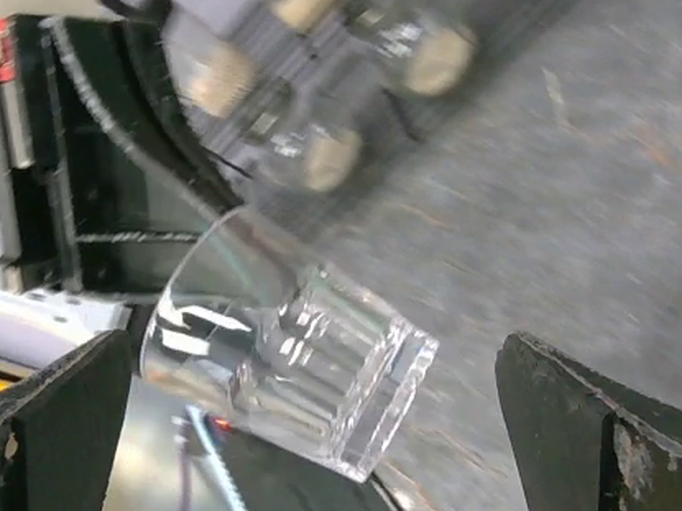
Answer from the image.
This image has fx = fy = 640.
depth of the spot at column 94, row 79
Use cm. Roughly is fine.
21 cm
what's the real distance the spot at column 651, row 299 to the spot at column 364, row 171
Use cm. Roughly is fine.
32 cm
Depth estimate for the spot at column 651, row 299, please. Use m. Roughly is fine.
0.39 m
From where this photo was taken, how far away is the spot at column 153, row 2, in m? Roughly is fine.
0.51 m
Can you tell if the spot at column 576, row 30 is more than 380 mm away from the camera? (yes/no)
yes
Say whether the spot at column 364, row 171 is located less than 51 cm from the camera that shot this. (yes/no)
no
